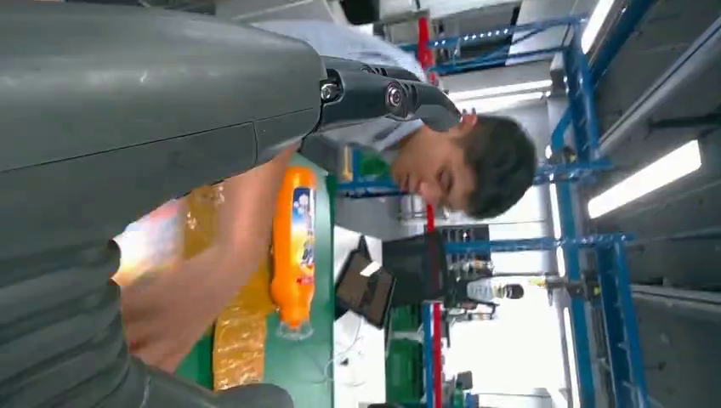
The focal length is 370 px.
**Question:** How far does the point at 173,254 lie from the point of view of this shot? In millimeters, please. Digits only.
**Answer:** 435

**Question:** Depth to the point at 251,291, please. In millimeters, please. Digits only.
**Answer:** 571

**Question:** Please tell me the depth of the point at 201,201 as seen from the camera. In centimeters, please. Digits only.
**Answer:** 48

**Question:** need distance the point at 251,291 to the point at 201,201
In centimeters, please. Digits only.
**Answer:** 17

